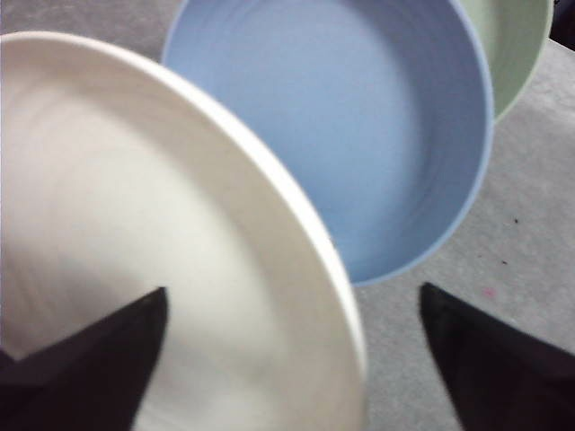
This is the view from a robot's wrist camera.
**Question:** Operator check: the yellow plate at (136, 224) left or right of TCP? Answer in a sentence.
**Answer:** I'm going with left.

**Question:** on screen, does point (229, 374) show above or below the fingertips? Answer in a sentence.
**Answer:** In the photo, point (229, 374) is below the fingertips.

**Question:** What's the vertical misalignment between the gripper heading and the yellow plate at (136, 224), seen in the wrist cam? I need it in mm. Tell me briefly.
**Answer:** A correction of 12 mm up.

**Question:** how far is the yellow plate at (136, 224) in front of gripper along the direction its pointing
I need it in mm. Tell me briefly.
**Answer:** 34 mm more.

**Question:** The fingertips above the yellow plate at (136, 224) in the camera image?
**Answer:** No.

